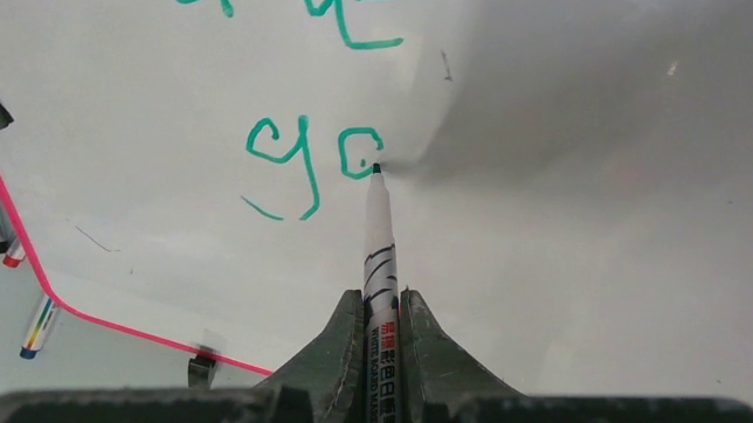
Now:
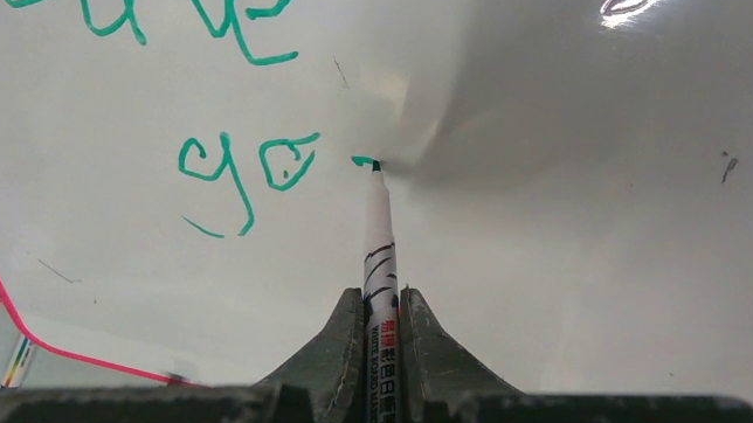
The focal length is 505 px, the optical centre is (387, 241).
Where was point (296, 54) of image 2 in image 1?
[400, 41]
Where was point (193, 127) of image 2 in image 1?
[270, 108]
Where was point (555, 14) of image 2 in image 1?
[693, 24]
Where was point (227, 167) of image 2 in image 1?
[300, 151]
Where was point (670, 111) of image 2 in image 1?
out of view
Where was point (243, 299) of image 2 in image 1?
[291, 281]
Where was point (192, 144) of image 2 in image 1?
[265, 124]
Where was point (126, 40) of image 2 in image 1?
[211, 10]
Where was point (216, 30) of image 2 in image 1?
[315, 9]
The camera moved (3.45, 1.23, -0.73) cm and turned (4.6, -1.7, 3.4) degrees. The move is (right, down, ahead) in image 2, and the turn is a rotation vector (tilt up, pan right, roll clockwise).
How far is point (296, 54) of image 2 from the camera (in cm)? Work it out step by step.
Match in image 1: (400, 41)
Lens distortion: small
Without the rotation = (400, 41) rotated by (-4.6, 1.7, -3.4) degrees = (404, 86)
Parallax in x = 404 - 296 = 108 px
Pixels from centre = 404 - 387 = 17 px
Depth = (focal length * move right - pixels from centre * move ahead) / parallax = (505 * 3.45 - 17 * (-0.73)) / 108 = (1742.25 - (-12.41)) / 108 = 1754.66 / 108 = 16.2 cm
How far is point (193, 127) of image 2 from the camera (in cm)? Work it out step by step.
Match in image 1: (270, 108)
Lens distortion: small
Without the rotation = (270, 108) rotated by (-4.6, 1.7, -3.4) degrees = (281, 158)
Parallax in x = 281 - 193 = 88 px
Pixels from centre = 281 - 387 = -106 px
Depth = (focal length * move right - pixels from centre * move ahead) / parallax = (505 * 3.45 - (-106) * (-0.73)) / 88 = (1742.25 - 77.38) / 88 = 1664.87 / 88 = 18.9 cm
